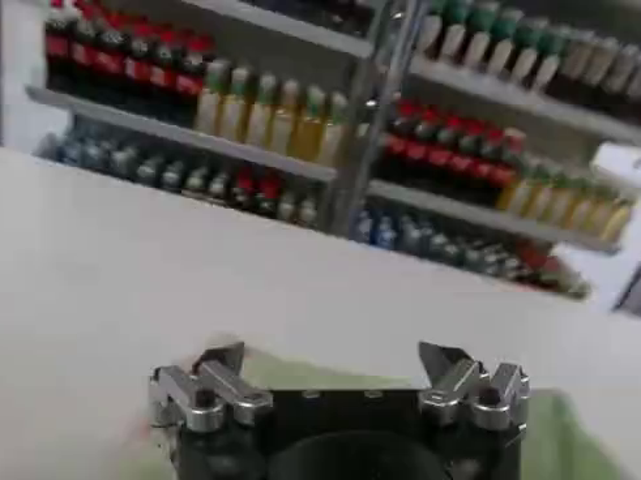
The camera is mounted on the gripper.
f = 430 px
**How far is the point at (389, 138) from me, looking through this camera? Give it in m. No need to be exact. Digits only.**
1.28

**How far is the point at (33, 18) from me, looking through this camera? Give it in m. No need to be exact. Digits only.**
1.56

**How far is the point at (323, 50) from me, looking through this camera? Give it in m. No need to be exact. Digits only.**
1.44

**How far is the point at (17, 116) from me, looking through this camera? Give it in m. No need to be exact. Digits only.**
1.65

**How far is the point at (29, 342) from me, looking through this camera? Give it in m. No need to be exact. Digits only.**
0.28

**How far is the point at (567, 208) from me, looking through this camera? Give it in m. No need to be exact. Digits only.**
1.41

